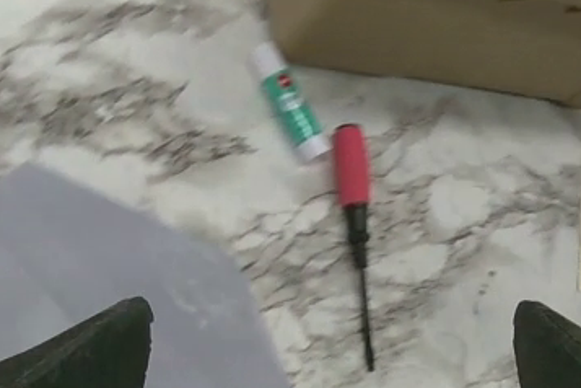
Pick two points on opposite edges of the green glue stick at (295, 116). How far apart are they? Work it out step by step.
Real size ≈ 8.4 cm
Opposite edges: (257, 46), (318, 157)
Size in pixels = √((318 − 257)² + (157 − 46)²) = 127 px
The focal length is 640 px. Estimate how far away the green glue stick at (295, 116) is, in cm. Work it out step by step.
Distance from the camera = focal length × real size ÷ size in pixels = 640 × 8.4 ÷ 127 = 42.3 cm
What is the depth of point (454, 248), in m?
0.483
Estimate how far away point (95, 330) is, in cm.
12.1
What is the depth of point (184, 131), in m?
0.385
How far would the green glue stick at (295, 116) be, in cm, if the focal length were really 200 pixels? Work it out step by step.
Distance from the camera = focal length × real size ÷ size in pixels = 200 × 8.4 ÷ 127 = 13.2 cm
